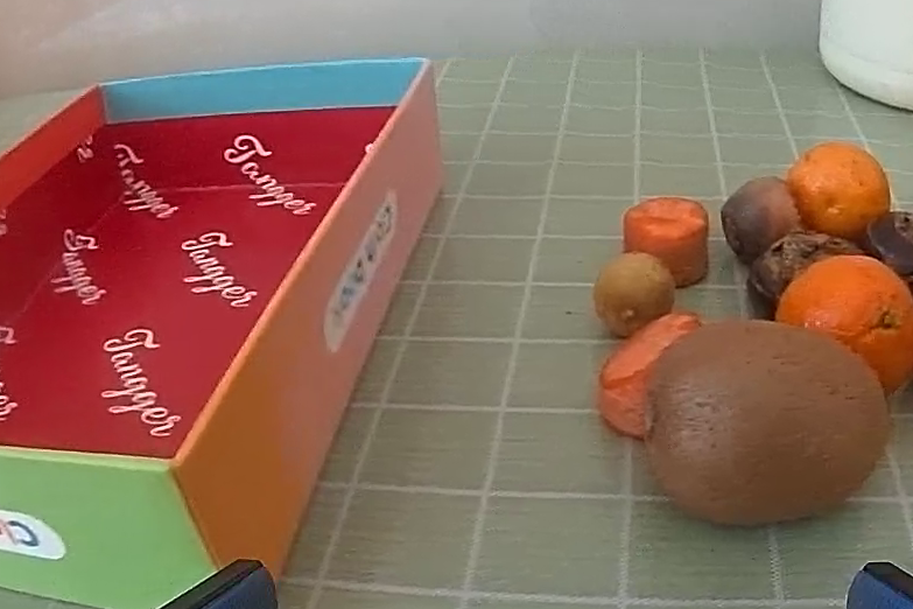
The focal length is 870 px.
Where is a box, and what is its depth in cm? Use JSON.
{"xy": [89, 387], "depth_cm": 26.7}
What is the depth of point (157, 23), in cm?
56.1
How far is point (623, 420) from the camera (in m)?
0.24
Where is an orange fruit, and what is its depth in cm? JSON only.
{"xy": [847, 298], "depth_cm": 23.0}
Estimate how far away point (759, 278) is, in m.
0.28
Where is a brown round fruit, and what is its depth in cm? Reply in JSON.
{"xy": [763, 208], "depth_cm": 29.9}
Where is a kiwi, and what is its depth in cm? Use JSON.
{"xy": [763, 419], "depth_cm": 19.7}
